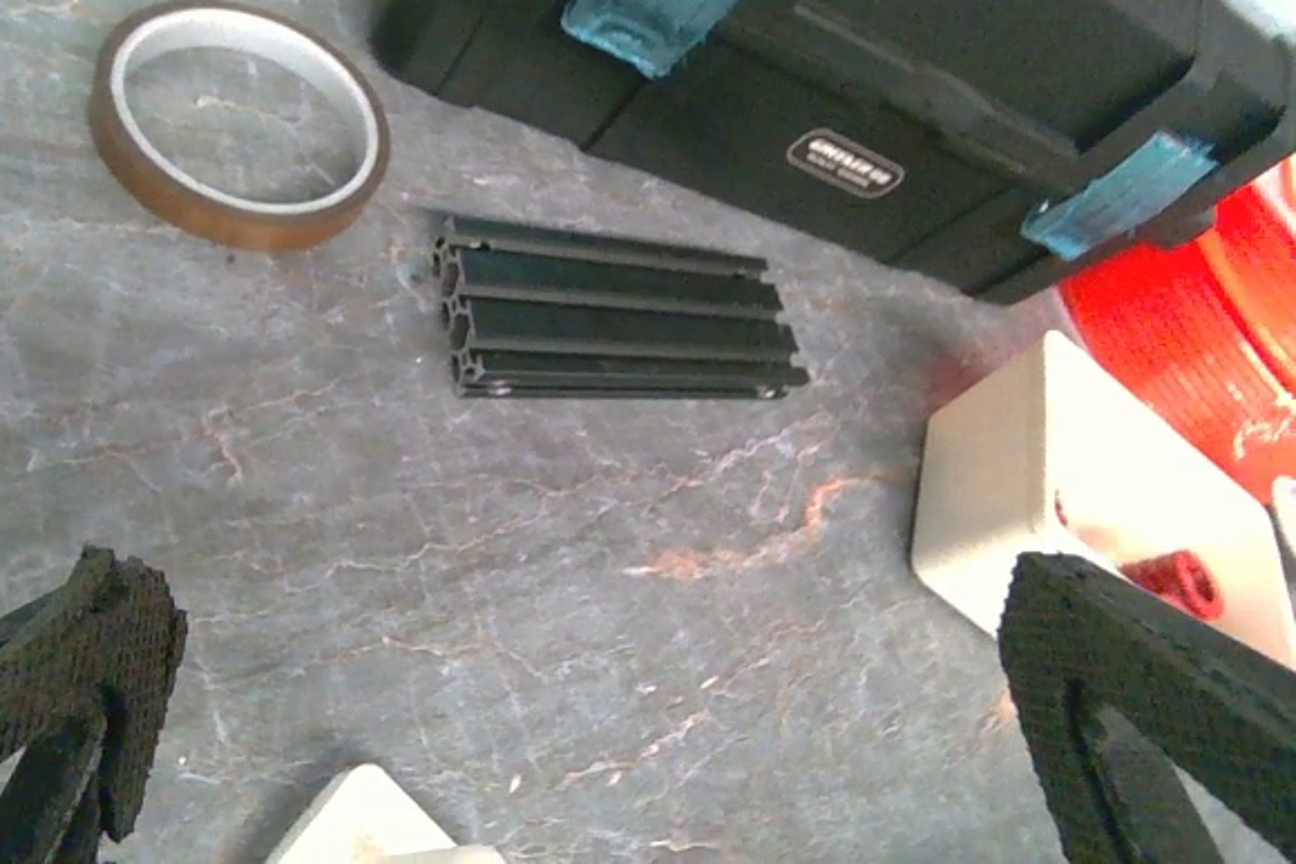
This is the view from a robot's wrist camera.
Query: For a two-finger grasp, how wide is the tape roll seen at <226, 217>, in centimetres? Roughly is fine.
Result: ~9 centimetres
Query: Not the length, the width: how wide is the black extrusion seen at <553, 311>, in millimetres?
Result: ~62 millimetres
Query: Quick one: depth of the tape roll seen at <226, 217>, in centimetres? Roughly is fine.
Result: ~26 centimetres
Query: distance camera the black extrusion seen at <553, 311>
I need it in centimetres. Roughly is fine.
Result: ~31 centimetres
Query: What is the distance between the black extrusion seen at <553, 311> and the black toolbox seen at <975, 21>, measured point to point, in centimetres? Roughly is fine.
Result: ~19 centimetres
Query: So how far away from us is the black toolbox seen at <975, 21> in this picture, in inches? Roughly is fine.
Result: ~13 inches
